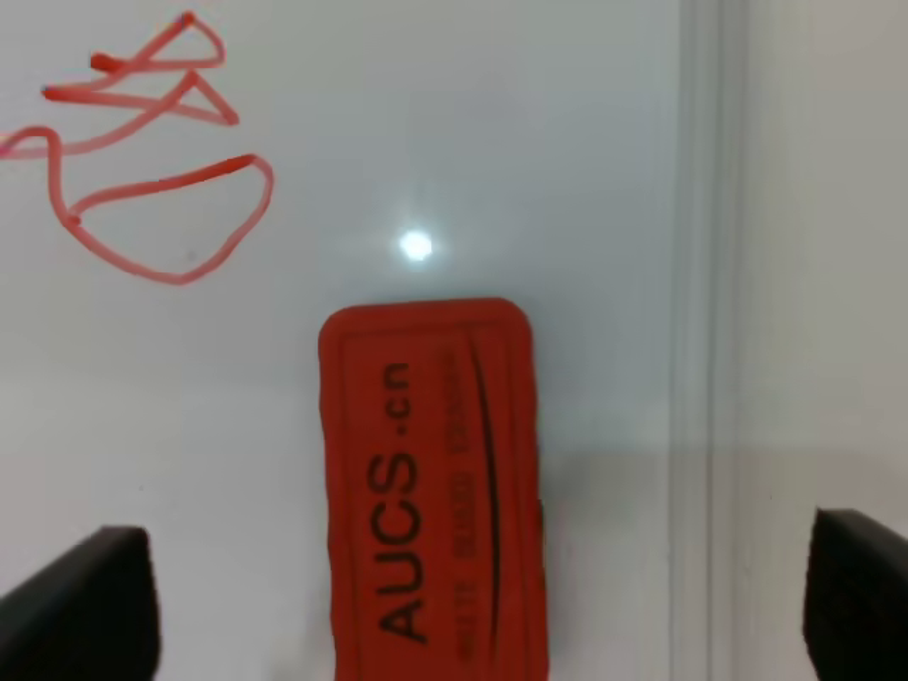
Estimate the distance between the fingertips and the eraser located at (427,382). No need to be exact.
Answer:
11 cm.
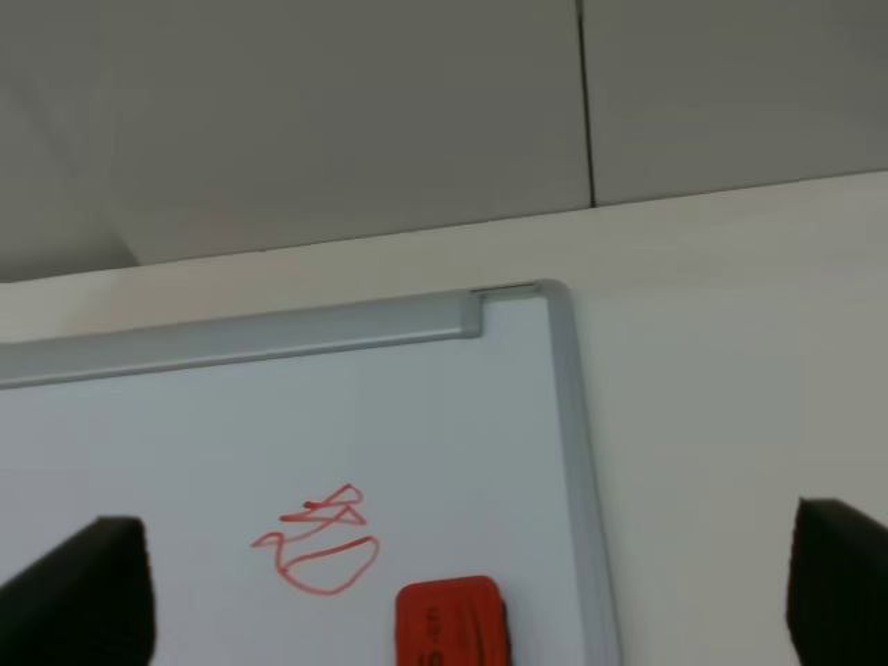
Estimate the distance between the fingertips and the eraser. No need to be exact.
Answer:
33 cm.
